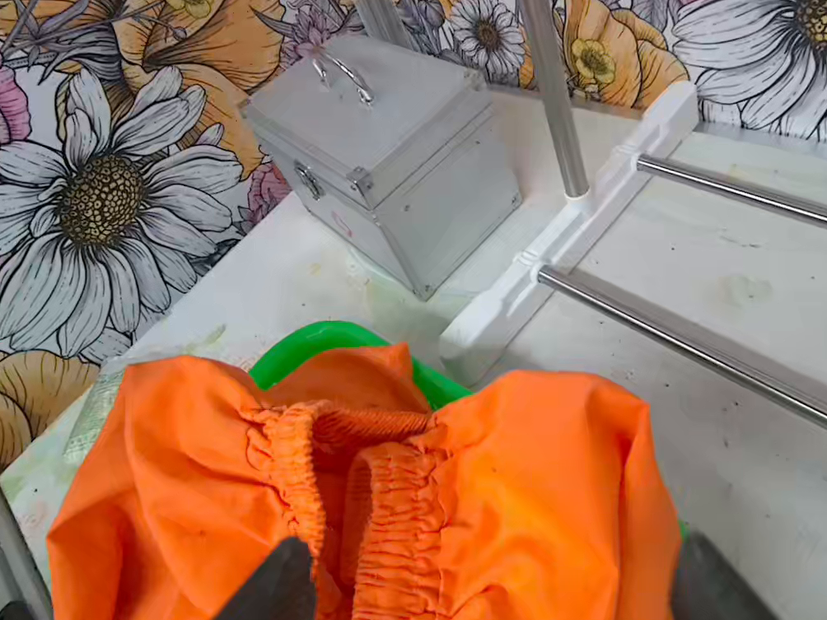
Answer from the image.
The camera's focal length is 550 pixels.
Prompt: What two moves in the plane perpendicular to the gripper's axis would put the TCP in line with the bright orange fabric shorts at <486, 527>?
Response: Left by 0.4 centimeters and down by 15.9 centimeters.

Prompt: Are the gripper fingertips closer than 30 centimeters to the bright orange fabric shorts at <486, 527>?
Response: Yes.

